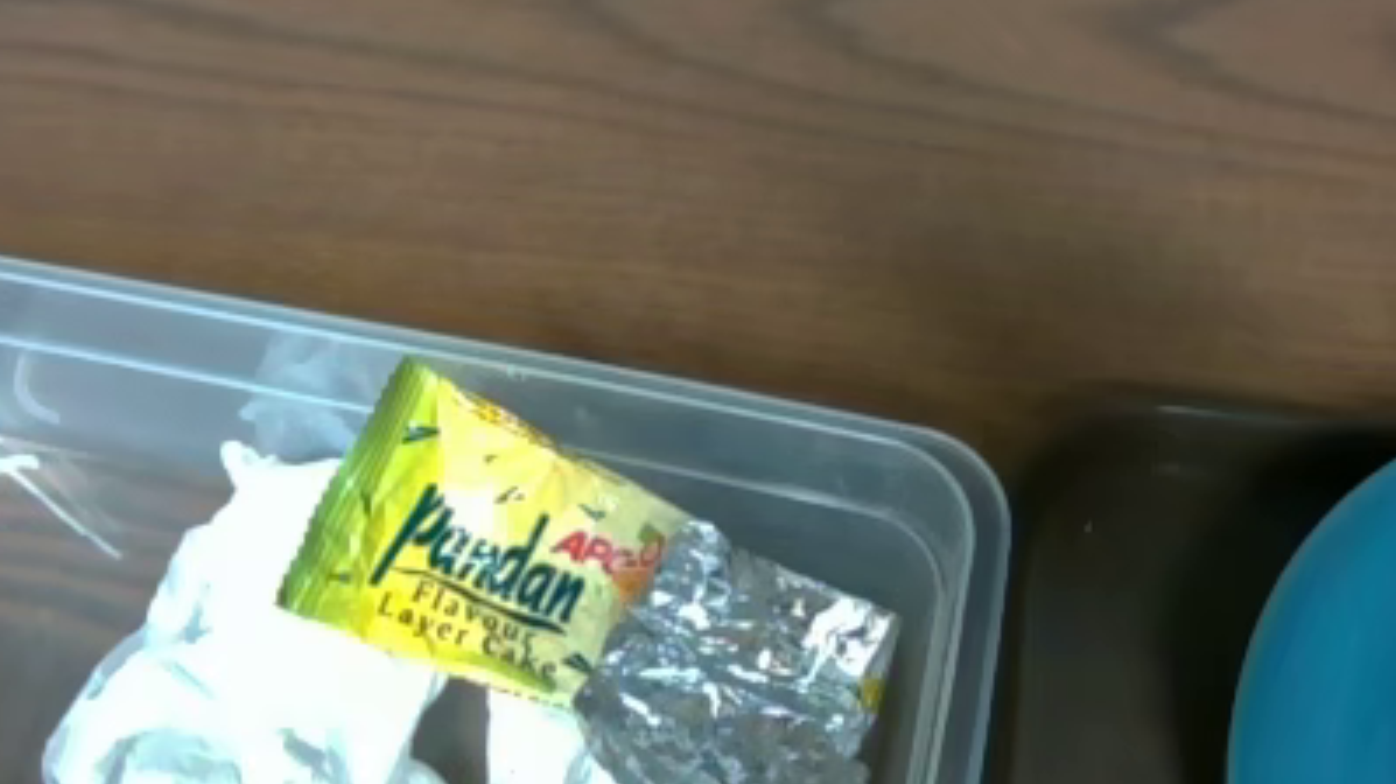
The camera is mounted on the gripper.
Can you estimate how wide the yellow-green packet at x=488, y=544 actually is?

Measured across, the yellow-green packet at x=488, y=544 comes to 2.6 inches.

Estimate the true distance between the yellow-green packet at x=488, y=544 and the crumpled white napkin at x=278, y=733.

Going straight from the yellow-green packet at x=488, y=544 to the crumpled white napkin at x=278, y=733 covers 2.7 inches.

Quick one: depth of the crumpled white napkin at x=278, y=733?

The crumpled white napkin at x=278, y=733 lies at roughly 10.1 inches from the camera.

